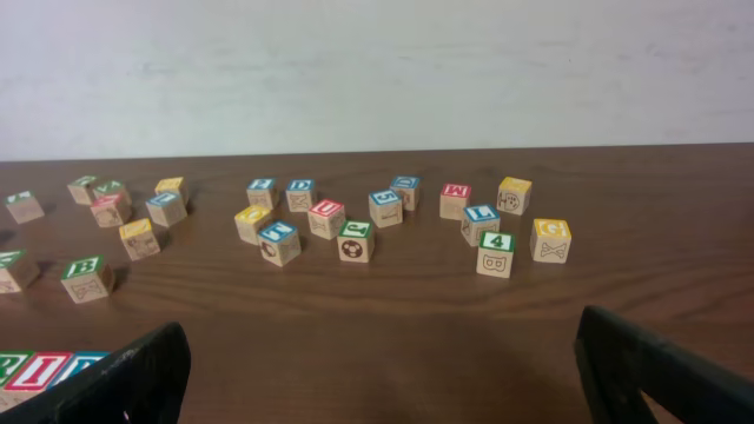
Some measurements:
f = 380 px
Input: Does the end effector have to travel left to line up with the cube at pixel (548, 243)? (yes/no)
Output: no
Input: What distance along the pointing axis separates the jaws from the cube at pixel (548, 243)?
Output: ~24 cm
